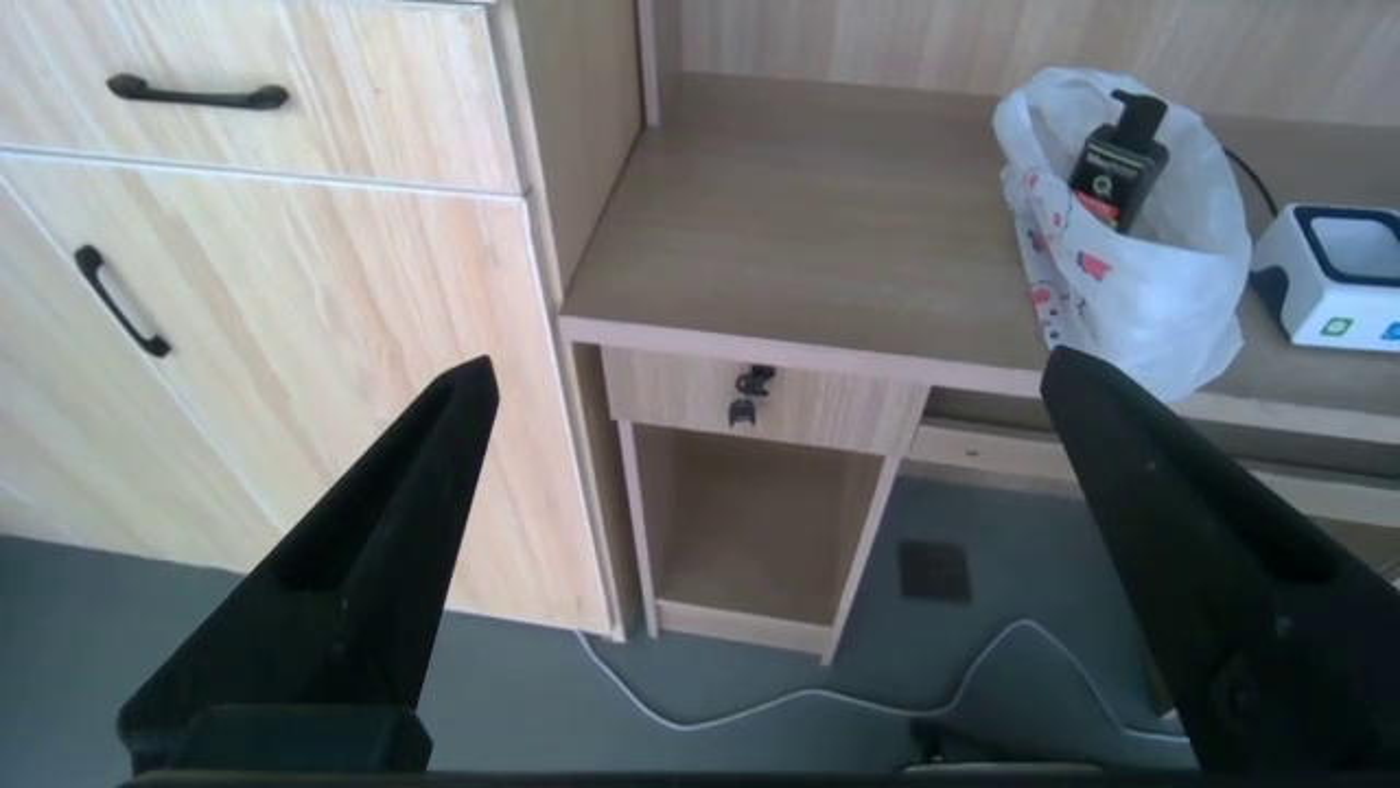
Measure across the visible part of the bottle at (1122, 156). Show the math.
Physical size: about 6.0 cm
Endpoints: (1090, 138), (1158, 177)
Size in the image = sqrt((1158 - 1090)^2 + (177 - 138)^2) = 78 px
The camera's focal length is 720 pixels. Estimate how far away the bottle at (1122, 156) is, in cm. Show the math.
Distance = focal length * physical size / size in the image = 720 * 6.0 / 78 = 55.4 cm
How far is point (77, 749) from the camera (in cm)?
92.6
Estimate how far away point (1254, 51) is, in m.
0.69
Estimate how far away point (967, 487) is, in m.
1.15
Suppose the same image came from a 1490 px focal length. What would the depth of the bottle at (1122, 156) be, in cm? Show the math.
Distance = focal length * physical size / size in the image = 1490 * 6.0 / 78 = 114.6 cm
